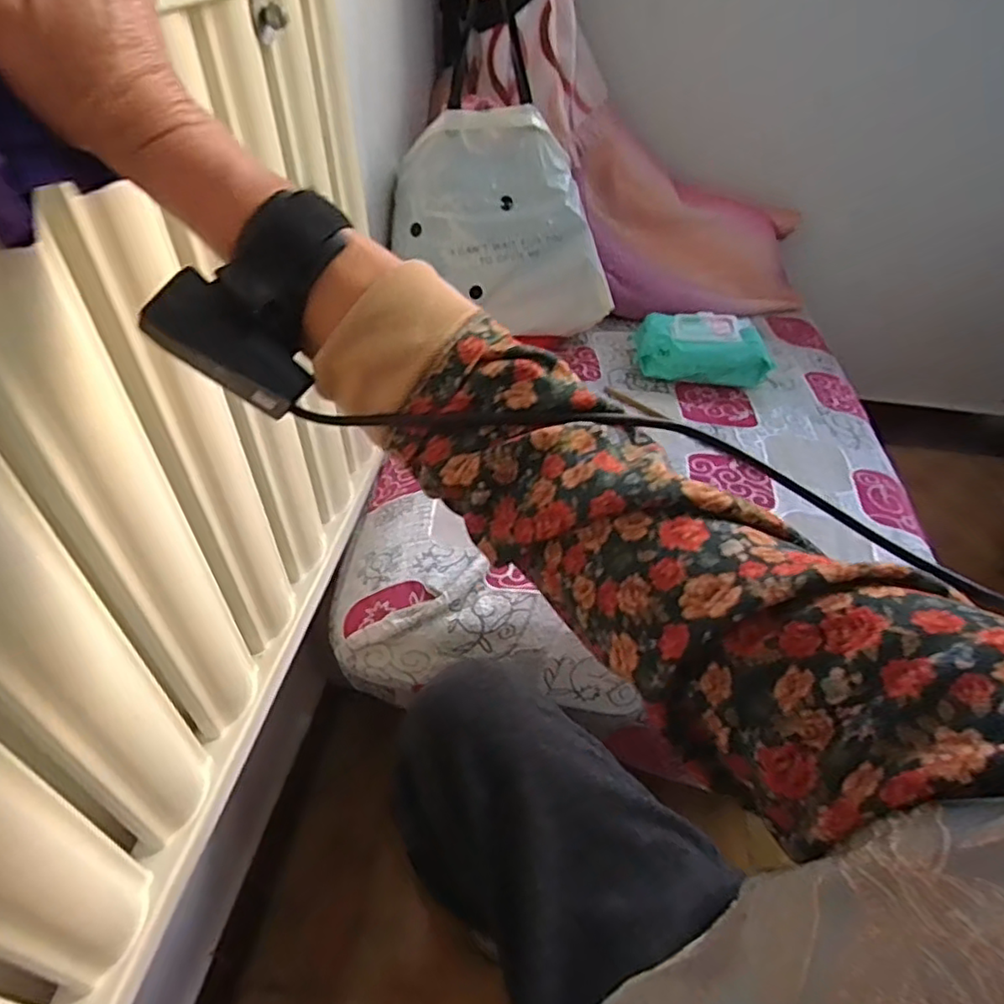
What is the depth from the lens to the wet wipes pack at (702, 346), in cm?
91.4
